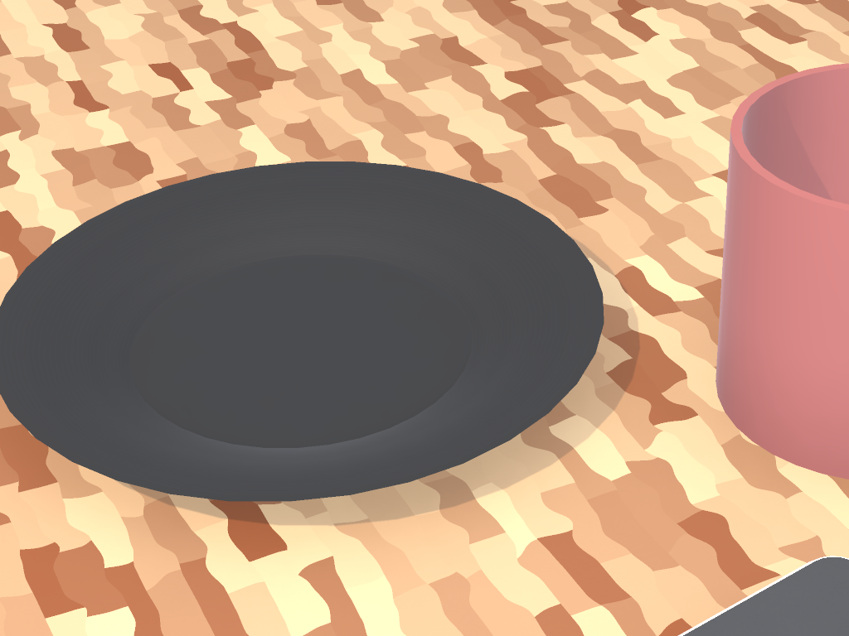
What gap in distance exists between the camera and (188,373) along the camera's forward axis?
564 mm

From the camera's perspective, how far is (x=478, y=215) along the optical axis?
0.616m

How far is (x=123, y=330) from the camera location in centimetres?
58.2

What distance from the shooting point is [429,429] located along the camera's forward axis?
1.726 ft

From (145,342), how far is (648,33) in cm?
28.3

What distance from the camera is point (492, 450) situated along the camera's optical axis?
53.3 centimetres

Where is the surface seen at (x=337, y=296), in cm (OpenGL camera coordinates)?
(-2.8, 0.7, -59.7)

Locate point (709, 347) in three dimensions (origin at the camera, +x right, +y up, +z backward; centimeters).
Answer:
(8.7, -0.9, -57.2)

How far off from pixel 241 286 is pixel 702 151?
0.600ft

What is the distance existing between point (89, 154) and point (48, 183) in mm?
24

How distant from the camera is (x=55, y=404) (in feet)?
1.760

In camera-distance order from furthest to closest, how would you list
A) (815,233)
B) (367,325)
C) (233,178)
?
1. (233,178)
2. (367,325)
3. (815,233)

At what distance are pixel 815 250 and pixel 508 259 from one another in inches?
5.33

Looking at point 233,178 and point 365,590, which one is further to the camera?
point 233,178

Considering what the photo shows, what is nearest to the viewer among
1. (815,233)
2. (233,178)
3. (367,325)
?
(815,233)

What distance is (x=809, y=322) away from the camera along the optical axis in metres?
0.496

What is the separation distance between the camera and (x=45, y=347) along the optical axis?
56.3 cm

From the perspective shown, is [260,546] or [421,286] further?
[421,286]

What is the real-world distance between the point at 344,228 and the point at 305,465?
0.132m

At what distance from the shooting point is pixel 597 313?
0.559m

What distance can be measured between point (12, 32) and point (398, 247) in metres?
0.256

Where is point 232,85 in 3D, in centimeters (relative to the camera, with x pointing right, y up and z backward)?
(-7.6, 9.2, -73.6)
